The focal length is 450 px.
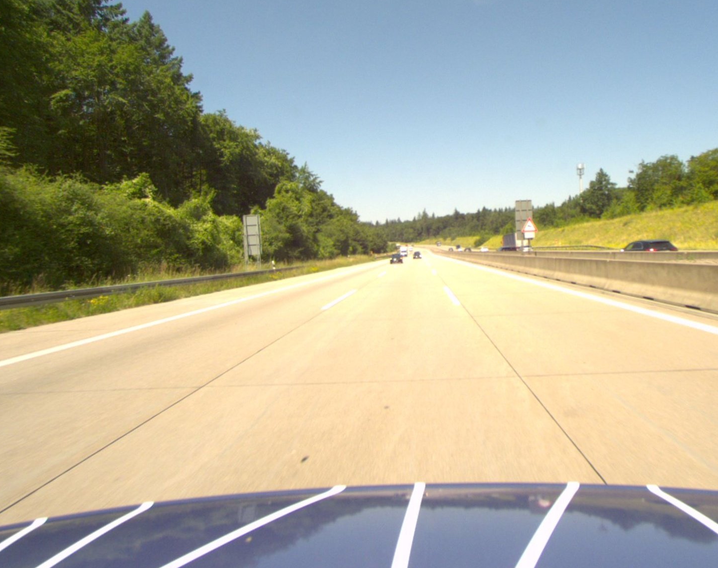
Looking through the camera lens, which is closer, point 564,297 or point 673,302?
point 673,302

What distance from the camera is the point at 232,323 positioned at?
39.6 feet

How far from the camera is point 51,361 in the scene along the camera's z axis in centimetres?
873

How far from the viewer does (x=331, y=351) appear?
807 cm

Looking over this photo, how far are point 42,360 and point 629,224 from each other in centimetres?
7616

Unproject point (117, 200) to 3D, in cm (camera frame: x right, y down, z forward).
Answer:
(-1092, -392, 2260)

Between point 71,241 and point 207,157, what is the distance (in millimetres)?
57078

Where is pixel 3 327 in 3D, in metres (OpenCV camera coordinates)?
(-8.22, 0.96, 12.09)

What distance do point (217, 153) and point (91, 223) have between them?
187 ft

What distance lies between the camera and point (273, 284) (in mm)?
27703

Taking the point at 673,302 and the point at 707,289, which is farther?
the point at 673,302

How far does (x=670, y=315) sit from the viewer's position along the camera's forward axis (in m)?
9.33

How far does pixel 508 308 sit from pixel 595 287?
5.14 metres

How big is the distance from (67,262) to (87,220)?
6.10ft

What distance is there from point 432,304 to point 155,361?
7915mm

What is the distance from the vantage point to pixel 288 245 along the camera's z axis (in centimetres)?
5329

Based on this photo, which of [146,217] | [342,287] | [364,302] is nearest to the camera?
[364,302]

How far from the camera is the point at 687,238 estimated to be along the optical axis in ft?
148

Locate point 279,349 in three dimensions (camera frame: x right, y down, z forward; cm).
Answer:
(-133, 114, 850)

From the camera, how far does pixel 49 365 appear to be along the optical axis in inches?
332

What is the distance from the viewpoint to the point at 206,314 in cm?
1452

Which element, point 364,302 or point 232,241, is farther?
point 232,241

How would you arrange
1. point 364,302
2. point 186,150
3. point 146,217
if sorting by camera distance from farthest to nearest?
point 186,150, point 146,217, point 364,302
